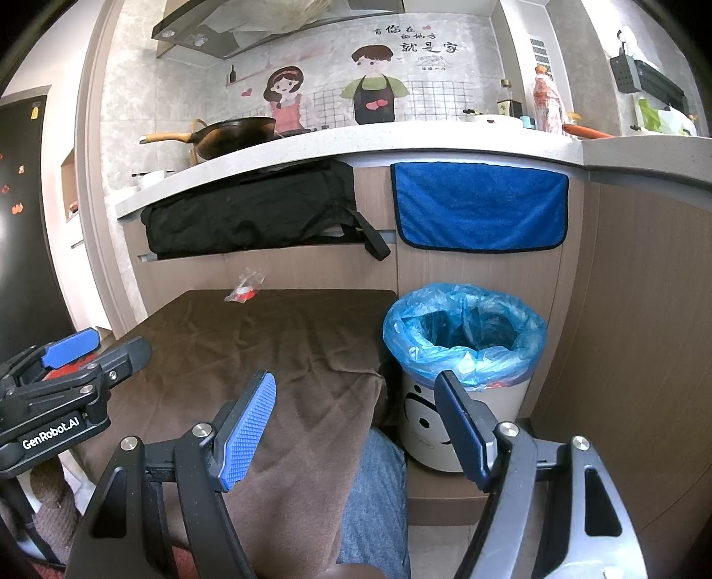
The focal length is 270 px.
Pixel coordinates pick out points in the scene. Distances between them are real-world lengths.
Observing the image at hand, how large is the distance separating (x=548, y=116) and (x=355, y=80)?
0.737 meters

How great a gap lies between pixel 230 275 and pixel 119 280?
20.33 inches

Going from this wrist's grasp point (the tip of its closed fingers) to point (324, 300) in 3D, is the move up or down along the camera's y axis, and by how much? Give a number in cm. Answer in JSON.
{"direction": "up", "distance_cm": 3.8}

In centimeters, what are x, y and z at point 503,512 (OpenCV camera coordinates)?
(3.4, 4.8, 4.2)

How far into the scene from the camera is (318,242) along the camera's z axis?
581 millimetres

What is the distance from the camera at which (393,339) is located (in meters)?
0.371

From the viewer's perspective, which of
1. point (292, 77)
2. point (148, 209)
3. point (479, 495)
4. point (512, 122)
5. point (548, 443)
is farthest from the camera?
point (292, 77)

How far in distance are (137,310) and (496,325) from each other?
1135 mm

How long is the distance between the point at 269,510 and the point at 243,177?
24.24 inches

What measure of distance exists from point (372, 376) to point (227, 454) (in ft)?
0.933

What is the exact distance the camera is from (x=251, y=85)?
2.967ft

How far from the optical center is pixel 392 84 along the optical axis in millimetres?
813

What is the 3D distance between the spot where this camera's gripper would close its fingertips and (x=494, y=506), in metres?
0.091

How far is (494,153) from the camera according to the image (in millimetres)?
413

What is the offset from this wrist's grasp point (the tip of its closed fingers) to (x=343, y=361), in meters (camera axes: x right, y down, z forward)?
(-0.016, 0.046, 0.240)

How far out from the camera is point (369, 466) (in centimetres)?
27.6

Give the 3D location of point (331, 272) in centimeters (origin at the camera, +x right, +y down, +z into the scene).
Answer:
(-4.9, -6.4, 59.7)

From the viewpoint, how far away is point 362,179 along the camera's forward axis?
49.5 cm

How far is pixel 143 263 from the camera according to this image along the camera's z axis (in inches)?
29.30

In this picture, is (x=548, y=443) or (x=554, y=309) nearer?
(x=548, y=443)

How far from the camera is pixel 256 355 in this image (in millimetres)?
395

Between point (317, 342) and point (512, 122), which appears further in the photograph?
point (512, 122)

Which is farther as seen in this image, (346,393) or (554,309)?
(554,309)

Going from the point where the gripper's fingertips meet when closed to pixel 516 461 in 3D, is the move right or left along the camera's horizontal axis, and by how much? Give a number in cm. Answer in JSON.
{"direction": "right", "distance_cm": 4.3}

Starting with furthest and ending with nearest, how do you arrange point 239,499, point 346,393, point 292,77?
1. point 292,77
2. point 346,393
3. point 239,499

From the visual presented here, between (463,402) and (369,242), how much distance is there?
471 millimetres

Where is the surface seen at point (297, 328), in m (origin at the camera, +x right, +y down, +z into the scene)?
(-0.097, 0.045, 0.460)
